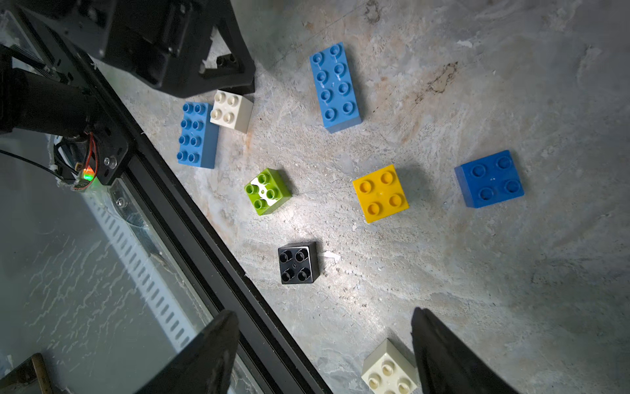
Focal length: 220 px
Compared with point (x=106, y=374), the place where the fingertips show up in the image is higher.
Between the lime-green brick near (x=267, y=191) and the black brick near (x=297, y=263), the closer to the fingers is the black brick.
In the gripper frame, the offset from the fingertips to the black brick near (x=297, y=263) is 0.02 m to the left, 0.05 m down and 0.09 m forward.
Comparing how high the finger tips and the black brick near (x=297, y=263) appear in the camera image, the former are lower.
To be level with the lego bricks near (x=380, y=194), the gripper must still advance 0.08 m.
